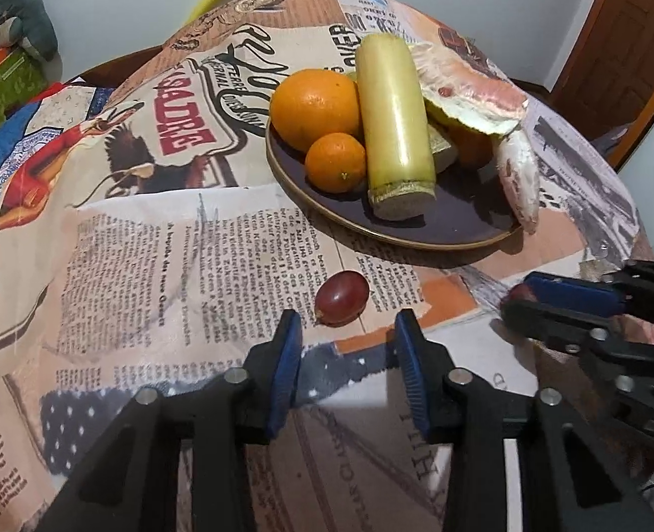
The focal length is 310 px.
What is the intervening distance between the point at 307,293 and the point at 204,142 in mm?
127

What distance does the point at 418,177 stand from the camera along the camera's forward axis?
0.137 meters

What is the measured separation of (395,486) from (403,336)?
0.063m

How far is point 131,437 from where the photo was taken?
55 millimetres

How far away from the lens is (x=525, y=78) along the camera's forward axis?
5.053 ft

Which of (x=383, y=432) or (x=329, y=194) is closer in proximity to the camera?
(x=383, y=432)

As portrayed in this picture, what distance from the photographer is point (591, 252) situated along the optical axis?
0.167 metres

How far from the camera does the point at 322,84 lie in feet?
0.518

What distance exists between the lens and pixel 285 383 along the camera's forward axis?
0.091 meters

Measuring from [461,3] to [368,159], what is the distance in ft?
5.610

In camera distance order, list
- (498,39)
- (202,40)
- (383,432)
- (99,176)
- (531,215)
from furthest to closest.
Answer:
(498,39) > (202,40) > (99,176) > (531,215) > (383,432)

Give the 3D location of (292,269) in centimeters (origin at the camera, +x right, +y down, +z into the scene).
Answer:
(-1.7, 0.2, 14.8)

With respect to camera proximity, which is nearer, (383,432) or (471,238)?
(383,432)

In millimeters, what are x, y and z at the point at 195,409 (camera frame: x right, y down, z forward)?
(-36, 40, 73)

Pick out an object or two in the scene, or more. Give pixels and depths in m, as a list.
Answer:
- filled plate [449, 227]: 0.164 m

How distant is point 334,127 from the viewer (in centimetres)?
15.9

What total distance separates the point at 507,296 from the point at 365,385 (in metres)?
0.085

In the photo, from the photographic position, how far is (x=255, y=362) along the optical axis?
9.1cm
